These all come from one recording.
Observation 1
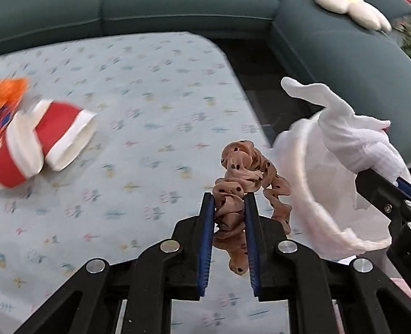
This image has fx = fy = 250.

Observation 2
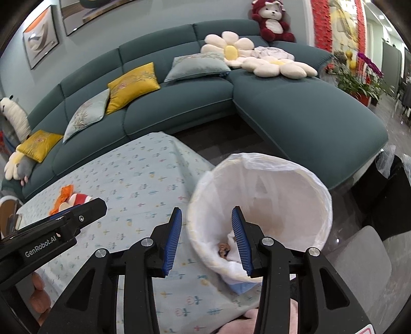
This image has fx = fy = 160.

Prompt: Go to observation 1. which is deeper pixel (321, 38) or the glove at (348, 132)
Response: From the camera's viewpoint, the farther of pixel (321, 38) and the glove at (348, 132) is pixel (321, 38).

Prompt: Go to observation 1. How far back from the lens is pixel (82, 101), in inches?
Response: Relative to the camera, pixel (82, 101) sits at a depth of 13.3 inches.

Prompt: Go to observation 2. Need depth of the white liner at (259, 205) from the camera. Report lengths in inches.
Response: The white liner at (259, 205) sits 16.0 inches from the camera.

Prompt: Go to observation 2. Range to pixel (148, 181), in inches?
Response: Along the camera's viewing axis, pixel (148, 181) is 14.6 inches out.

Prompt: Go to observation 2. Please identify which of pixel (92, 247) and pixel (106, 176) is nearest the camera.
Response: Of pixel (92, 247) and pixel (106, 176), the lower depth value goes to pixel (92, 247).

